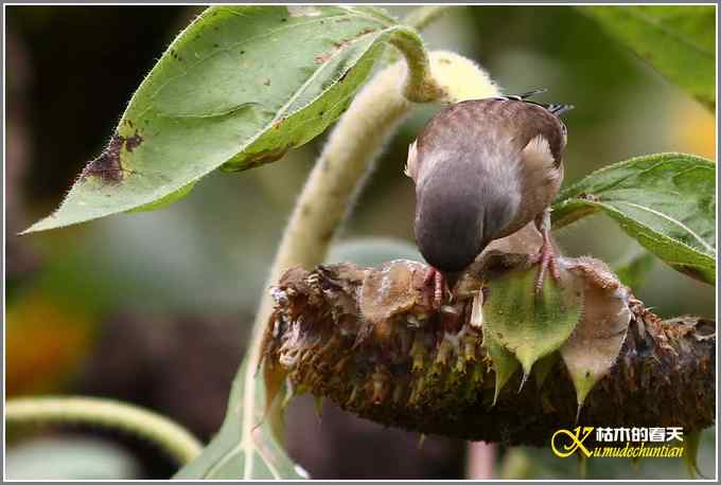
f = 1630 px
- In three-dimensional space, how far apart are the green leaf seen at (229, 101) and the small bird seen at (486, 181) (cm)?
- 12.3cm.
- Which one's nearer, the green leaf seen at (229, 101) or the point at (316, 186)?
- The green leaf seen at (229, 101).
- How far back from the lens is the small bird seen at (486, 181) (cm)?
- 66.8cm.
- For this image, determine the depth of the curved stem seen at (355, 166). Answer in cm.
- 72.7cm.
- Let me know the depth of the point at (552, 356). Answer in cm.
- 59.7cm.
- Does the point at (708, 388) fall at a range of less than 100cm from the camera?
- Yes.
